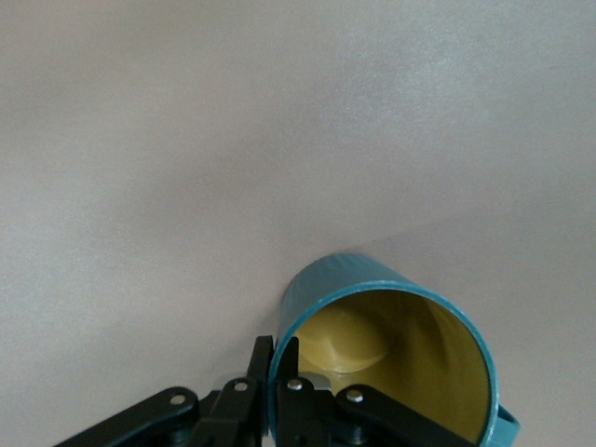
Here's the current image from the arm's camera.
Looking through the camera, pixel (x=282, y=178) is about 0.22 metres away.
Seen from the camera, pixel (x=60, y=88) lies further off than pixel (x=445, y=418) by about 0.07 metres.
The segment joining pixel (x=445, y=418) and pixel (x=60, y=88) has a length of 0.27 metres.
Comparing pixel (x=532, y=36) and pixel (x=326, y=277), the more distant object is pixel (x=532, y=36).
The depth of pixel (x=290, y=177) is 0.22 metres.
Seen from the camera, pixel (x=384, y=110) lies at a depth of 0.22 metres.
